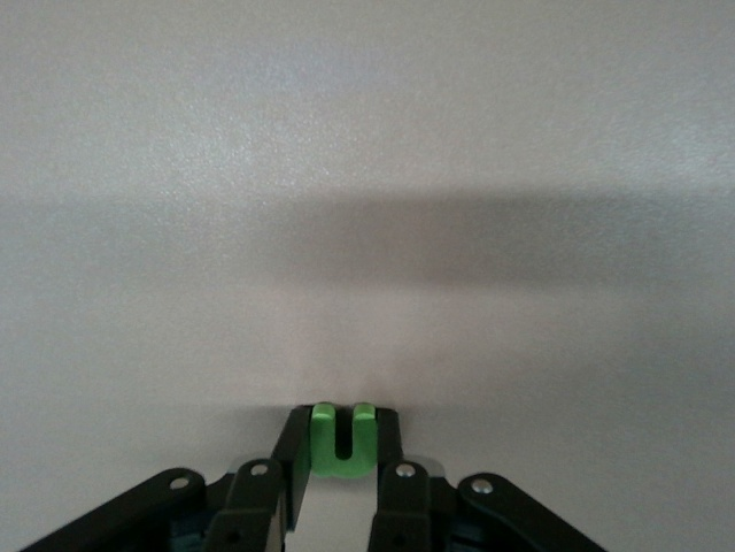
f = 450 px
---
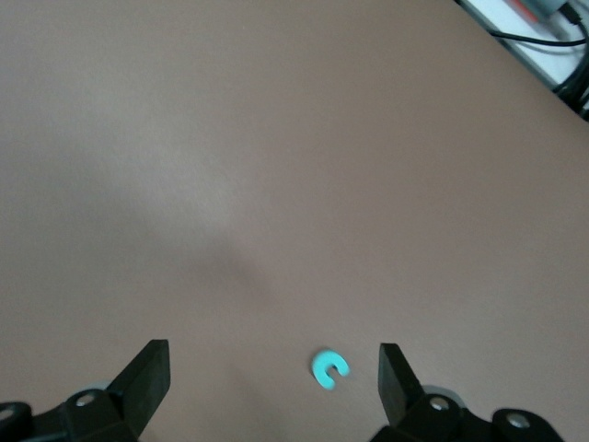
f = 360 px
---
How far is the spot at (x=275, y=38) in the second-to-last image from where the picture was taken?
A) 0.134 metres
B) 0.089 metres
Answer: A
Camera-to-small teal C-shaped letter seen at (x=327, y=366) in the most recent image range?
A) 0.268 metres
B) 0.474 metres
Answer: A
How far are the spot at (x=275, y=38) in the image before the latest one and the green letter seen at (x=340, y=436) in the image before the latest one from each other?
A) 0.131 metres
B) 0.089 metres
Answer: A
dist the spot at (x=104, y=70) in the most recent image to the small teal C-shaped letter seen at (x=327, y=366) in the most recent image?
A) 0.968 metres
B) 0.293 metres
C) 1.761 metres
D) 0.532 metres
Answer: B
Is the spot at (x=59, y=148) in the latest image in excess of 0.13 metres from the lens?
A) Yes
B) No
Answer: A
